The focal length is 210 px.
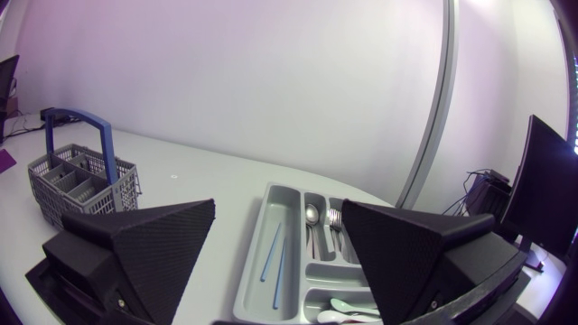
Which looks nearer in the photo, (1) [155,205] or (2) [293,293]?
(2) [293,293]

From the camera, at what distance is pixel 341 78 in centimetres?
73.2

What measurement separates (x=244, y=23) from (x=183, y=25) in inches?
9.81

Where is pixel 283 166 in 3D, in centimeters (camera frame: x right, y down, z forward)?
(1.0, 5.6, 80.2)

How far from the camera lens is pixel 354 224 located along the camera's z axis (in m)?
0.087

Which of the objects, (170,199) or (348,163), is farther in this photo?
(348,163)

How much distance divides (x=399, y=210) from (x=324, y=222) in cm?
39.7

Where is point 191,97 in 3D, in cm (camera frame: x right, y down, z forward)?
(-35.0, -21.5, 73.0)

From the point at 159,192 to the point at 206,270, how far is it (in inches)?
10.06

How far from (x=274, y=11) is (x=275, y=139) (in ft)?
1.656

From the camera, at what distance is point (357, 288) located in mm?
250

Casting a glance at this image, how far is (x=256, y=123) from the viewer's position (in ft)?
2.538

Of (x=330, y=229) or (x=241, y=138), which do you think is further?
(x=241, y=138)

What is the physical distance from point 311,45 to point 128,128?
860 mm

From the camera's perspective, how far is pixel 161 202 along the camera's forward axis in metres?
0.401

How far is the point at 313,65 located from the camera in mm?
715

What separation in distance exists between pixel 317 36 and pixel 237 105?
0.402 metres

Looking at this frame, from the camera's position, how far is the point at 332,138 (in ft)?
2.641

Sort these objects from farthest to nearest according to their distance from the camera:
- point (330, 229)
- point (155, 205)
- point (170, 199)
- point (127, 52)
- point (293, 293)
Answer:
point (127, 52) > point (330, 229) > point (170, 199) > point (155, 205) > point (293, 293)

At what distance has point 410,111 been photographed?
778 mm

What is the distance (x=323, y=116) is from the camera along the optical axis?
2.544ft

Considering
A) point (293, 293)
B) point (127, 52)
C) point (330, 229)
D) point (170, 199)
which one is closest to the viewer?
point (293, 293)

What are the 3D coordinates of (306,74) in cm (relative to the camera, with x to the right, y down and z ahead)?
(9.7, -29.0, 72.5)
